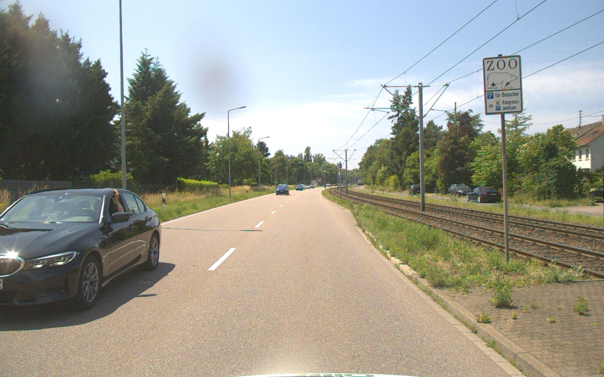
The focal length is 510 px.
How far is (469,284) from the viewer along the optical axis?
7201 millimetres

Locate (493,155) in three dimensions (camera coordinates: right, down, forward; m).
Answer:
(17.31, -2.64, 47.11)

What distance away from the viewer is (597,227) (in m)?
17.1

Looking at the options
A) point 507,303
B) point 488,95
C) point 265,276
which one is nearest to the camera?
point 507,303

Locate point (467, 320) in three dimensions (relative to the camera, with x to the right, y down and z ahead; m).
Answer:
(1.85, 1.48, 5.83)

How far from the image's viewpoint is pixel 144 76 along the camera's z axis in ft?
192

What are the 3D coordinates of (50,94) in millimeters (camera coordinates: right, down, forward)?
(-13817, -4659, 27375)

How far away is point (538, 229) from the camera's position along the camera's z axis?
58.8 feet

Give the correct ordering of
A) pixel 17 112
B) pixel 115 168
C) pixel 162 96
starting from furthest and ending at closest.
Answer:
pixel 162 96 → pixel 115 168 → pixel 17 112

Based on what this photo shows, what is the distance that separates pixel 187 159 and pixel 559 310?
186 feet

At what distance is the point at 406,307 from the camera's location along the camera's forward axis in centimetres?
659

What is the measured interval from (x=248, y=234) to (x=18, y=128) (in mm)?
15499

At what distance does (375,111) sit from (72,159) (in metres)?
19.2

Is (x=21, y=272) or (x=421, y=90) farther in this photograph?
(x=421, y=90)

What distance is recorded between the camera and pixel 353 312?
6.26m

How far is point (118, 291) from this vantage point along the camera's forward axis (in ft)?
23.3

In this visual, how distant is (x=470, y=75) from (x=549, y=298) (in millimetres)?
3856

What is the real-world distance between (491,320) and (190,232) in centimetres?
1240

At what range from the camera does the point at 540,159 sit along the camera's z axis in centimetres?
3938

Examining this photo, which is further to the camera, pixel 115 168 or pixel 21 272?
pixel 115 168

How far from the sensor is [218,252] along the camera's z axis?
38.4ft

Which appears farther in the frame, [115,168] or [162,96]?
[162,96]

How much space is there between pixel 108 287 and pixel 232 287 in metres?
1.77
